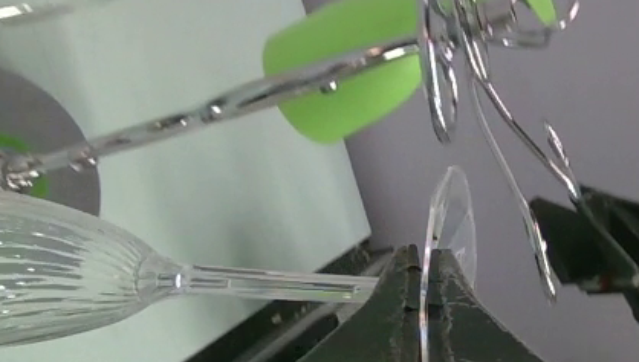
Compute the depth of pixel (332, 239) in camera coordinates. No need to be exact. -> 80 centimetres.
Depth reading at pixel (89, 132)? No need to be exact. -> 52 centimetres.
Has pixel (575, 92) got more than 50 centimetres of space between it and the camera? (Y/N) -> Y.
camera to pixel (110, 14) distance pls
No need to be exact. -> 57 centimetres.
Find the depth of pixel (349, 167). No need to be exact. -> 88 centimetres.
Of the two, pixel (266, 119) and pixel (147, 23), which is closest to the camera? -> Pixel (147, 23).
